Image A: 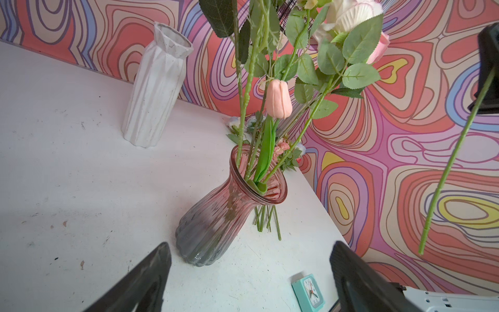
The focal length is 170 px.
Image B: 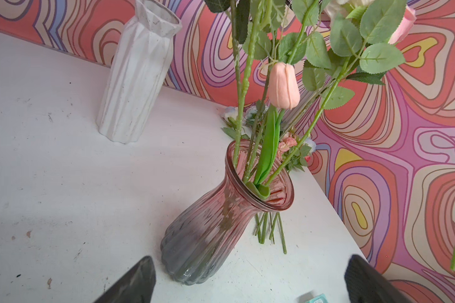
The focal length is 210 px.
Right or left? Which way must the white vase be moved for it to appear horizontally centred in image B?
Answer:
right
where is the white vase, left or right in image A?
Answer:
left
